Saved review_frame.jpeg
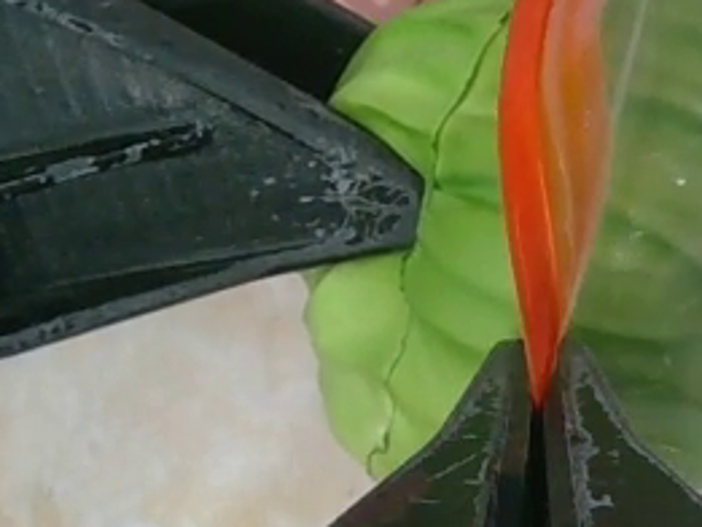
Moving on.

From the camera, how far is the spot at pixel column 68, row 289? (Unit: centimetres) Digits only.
18.8
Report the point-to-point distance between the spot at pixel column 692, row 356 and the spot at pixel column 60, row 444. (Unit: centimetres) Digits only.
33.4
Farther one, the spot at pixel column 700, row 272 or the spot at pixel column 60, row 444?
spot at pixel column 60, row 444
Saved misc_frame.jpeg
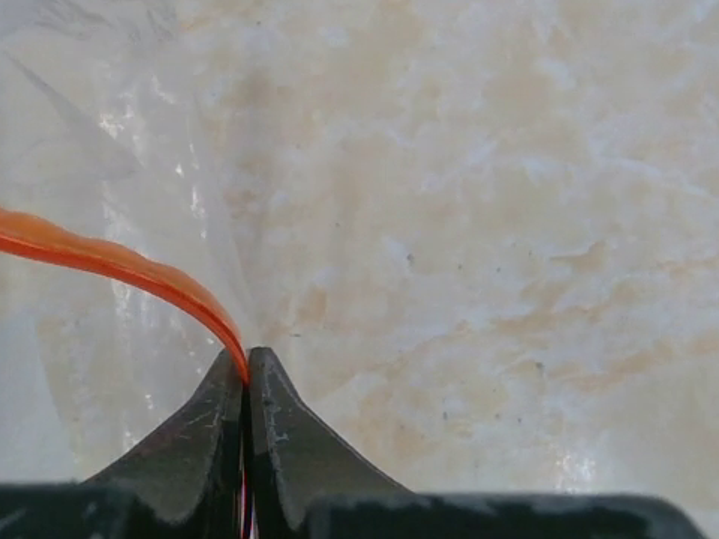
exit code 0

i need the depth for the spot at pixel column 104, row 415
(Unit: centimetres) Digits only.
34.0
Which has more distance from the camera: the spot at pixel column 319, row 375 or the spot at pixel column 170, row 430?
spot at pixel column 319, row 375
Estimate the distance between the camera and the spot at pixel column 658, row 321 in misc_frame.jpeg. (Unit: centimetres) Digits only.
33.8
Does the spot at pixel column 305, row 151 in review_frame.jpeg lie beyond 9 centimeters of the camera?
yes
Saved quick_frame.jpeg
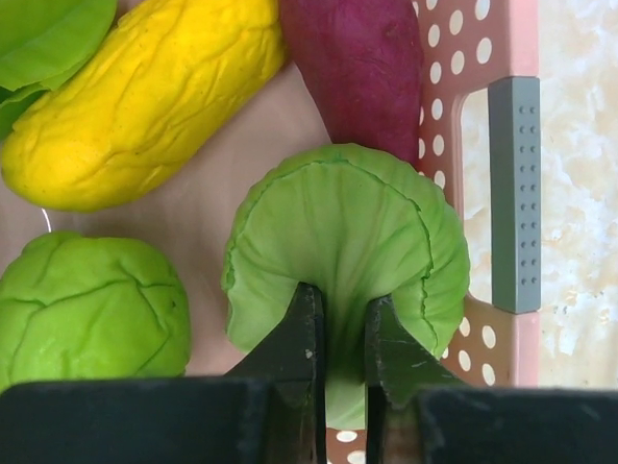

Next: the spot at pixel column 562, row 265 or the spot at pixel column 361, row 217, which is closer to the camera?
spot at pixel column 361, row 217
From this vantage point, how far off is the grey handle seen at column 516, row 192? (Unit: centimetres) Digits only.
14.3
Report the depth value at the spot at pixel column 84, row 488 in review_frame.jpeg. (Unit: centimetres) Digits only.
43.6
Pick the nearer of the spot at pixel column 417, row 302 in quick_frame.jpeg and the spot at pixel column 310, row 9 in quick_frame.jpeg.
spot at pixel column 417, row 302 in quick_frame.jpeg
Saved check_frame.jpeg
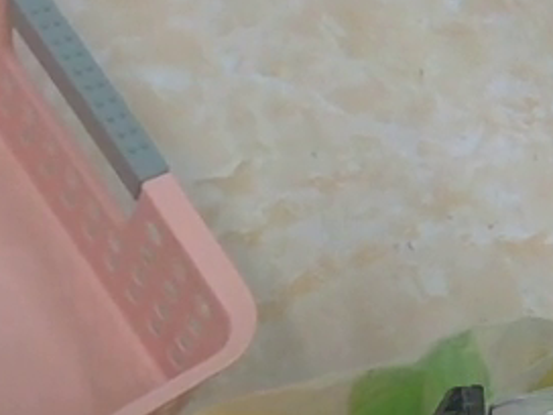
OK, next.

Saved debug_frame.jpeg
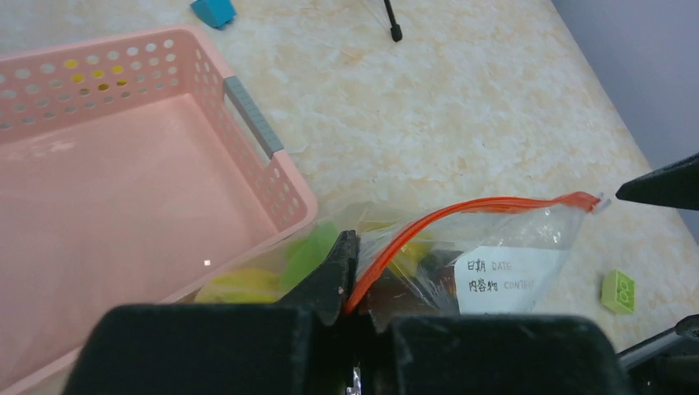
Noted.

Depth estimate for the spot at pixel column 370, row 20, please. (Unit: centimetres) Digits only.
52.8
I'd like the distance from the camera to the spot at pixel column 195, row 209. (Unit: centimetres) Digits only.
32.6
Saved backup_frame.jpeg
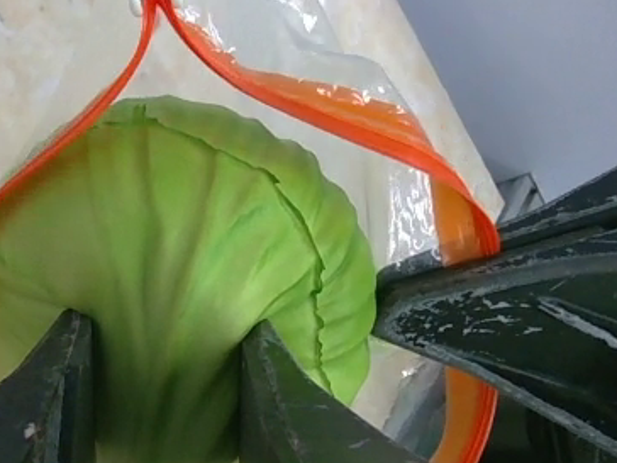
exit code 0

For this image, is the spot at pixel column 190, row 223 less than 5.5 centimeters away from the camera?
no
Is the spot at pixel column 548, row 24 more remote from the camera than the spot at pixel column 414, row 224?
yes
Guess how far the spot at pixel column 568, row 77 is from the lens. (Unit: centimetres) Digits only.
66.1
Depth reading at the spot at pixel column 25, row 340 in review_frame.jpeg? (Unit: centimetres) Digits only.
18.5
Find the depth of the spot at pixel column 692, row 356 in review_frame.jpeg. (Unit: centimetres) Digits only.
15.5
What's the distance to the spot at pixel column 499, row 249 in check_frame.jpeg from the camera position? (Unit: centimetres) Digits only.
42.0
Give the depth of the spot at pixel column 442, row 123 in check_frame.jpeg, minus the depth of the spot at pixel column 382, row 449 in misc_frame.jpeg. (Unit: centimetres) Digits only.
12.1
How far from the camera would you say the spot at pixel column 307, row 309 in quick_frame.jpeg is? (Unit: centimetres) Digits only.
11.6
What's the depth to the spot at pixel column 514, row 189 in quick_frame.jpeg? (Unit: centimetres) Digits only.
14.3
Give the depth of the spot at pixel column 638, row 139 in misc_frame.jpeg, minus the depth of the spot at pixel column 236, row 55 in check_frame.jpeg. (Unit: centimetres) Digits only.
-7.1
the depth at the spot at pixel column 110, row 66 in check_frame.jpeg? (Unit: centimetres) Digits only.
41.7
